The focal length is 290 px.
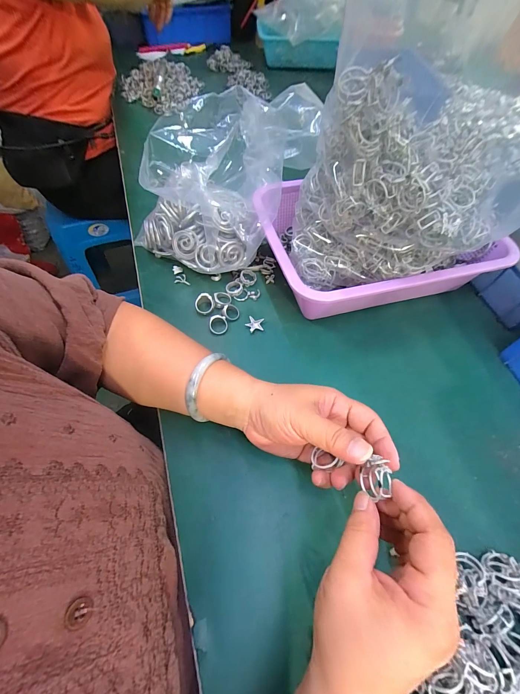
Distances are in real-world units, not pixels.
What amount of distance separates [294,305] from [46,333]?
280 millimetres

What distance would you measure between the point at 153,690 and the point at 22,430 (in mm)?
162

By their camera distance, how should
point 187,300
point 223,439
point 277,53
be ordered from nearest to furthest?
point 223,439 < point 187,300 < point 277,53

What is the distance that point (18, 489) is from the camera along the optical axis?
5.93 inches

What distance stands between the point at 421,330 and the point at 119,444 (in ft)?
1.235

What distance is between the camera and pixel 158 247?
410mm

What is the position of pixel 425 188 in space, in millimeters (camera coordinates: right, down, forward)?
(133, -128, 232)

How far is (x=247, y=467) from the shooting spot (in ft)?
0.935

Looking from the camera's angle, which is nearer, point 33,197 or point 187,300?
point 187,300

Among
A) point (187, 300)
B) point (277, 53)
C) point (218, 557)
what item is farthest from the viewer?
point (277, 53)

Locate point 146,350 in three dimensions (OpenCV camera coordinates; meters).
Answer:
(-0.108, 0.004, 0.276)

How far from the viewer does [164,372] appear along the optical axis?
27.6 centimetres

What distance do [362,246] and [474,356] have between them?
0.220 metres

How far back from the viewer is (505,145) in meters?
0.567

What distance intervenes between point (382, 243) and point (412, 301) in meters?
0.150

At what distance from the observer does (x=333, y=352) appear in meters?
0.360

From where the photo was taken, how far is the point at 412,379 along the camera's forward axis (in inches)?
13.80

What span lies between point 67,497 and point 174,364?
134mm

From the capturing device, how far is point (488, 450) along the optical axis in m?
0.305

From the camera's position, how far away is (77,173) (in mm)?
721

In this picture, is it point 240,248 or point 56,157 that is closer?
point 240,248

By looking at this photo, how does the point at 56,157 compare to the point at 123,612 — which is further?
the point at 56,157

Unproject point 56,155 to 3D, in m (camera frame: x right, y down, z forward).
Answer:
(-0.469, -0.441, 0.665)
